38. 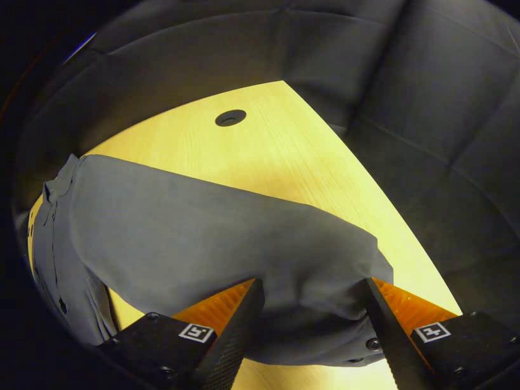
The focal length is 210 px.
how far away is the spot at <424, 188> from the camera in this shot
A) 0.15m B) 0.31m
B)

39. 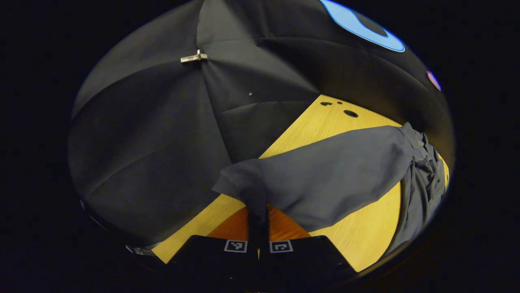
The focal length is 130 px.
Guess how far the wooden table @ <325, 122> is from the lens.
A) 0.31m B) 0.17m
A)

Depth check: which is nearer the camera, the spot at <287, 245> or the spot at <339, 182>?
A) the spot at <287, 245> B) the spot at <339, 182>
A)

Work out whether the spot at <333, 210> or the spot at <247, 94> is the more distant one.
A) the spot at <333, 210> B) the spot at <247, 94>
B)

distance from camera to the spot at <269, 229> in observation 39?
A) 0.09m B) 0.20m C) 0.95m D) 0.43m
A)

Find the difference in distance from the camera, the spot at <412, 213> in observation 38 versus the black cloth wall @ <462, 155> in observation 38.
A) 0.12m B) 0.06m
A)

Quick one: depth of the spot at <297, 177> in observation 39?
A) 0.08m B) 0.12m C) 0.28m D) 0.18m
D)

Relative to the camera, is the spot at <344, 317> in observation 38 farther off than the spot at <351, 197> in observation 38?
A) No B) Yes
A)

